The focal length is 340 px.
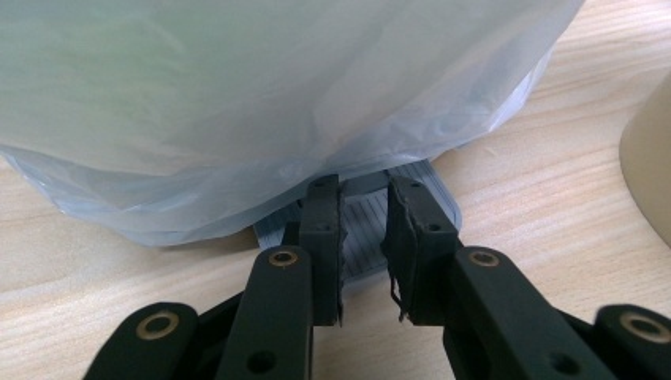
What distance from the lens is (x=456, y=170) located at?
0.483 ft

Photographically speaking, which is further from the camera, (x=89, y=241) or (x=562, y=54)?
(x=562, y=54)

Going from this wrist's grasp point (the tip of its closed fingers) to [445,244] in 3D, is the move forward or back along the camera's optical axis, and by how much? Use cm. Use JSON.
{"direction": "back", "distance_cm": 3.9}

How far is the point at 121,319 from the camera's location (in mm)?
112

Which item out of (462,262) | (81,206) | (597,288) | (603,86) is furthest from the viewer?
(603,86)

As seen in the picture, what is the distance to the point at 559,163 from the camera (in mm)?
150

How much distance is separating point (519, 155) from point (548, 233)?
0.039 metres

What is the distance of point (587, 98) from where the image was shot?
6.89 inches

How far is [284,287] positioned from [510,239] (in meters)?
0.100

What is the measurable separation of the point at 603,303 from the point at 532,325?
0.292 ft

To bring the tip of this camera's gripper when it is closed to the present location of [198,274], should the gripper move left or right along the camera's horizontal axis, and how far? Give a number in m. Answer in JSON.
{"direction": "left", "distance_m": 0.058}

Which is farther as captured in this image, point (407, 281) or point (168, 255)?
point (168, 255)

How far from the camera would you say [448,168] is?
0.148 metres

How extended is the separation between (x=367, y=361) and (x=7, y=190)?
0.160 metres

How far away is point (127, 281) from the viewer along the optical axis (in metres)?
0.120

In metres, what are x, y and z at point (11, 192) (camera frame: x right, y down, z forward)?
(-0.134, 0.001, 0.141)

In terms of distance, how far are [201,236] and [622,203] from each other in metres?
0.161

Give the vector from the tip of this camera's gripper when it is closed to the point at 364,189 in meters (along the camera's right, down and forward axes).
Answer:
(0.001, -0.008, 0.012)

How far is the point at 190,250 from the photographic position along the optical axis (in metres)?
0.126

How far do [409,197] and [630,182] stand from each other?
0.114m

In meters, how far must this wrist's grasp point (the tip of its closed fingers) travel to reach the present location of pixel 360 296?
0.029

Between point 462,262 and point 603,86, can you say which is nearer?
point 462,262

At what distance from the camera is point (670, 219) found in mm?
124

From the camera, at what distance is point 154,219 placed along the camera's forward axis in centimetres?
8.8

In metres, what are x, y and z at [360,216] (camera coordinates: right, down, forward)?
(0.009, 0.009, 0.121)

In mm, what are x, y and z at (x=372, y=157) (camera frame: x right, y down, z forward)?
(10, -9, 96)

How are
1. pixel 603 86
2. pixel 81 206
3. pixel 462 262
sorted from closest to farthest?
pixel 462 262 < pixel 81 206 < pixel 603 86
